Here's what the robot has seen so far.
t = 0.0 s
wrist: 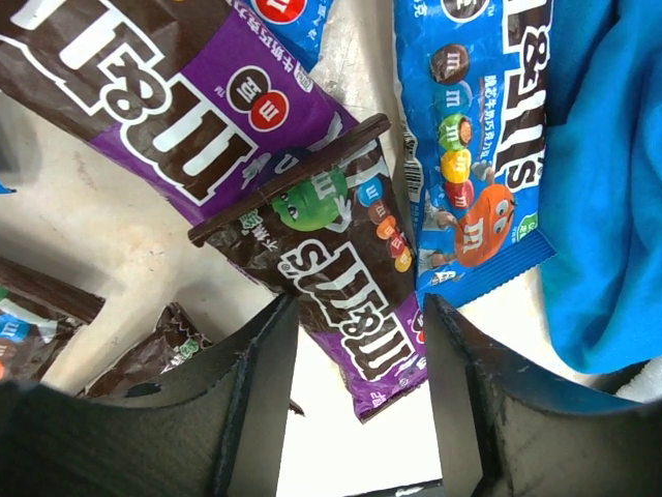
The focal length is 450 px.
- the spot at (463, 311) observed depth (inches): 7.9
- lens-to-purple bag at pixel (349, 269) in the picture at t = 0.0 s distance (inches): 5.5
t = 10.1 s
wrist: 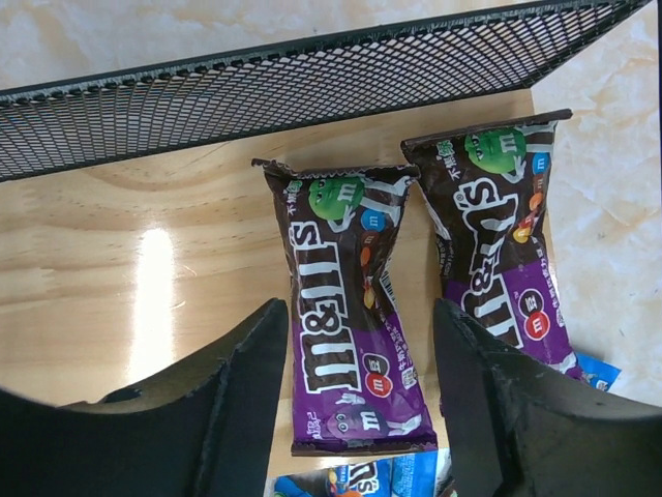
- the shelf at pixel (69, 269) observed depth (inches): 7.8
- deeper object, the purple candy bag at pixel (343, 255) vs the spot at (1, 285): spot at (1, 285)
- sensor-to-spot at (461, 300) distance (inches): 6.6
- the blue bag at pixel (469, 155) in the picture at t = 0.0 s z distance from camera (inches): 5.3
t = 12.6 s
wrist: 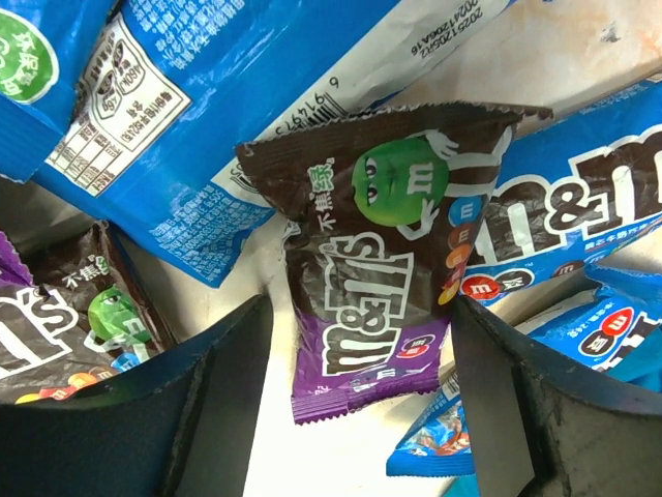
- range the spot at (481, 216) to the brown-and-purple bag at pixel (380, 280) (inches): 1.2
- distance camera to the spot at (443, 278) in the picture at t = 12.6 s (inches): 4.7
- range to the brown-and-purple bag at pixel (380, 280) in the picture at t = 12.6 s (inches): 4.7
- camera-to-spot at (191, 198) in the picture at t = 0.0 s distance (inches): 4.9
